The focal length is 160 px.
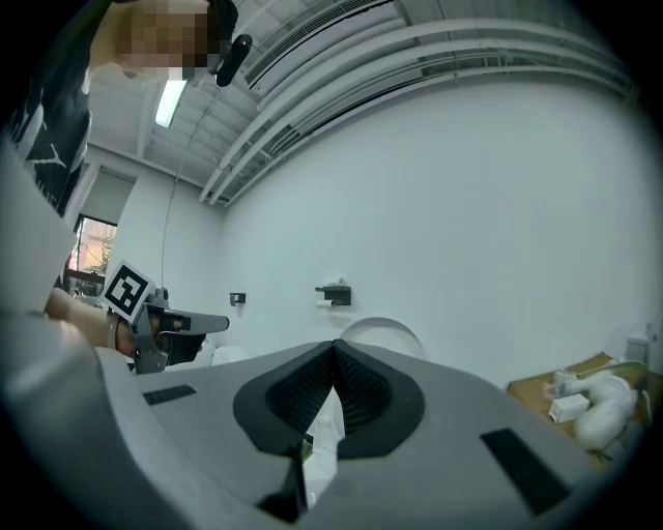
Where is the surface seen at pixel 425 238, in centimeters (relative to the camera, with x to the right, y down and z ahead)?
(41.8, -12.0, 64.4)

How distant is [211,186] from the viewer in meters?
1.72

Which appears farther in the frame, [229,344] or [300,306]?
[229,344]

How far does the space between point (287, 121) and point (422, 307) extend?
1705 mm

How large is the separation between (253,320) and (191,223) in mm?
1849

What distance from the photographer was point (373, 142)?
0.91 meters

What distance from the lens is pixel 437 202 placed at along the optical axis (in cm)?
63.4

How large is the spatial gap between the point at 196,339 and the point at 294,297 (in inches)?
32.51

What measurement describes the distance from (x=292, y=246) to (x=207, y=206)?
2.11 metres

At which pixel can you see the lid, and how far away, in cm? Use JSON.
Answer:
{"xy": [392, 331], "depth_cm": 48.6}

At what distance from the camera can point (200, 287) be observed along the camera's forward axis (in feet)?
5.88

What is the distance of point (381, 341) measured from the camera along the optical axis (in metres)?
0.49

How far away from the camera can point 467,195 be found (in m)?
0.56

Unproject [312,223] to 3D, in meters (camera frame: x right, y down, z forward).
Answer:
(-0.139, -0.291, 1.057)

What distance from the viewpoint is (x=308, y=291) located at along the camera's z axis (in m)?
0.96

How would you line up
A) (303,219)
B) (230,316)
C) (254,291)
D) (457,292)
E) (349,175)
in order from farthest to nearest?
(230,316) > (254,291) > (303,219) > (349,175) > (457,292)

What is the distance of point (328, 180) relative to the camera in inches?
41.59

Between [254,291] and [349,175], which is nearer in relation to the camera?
[349,175]
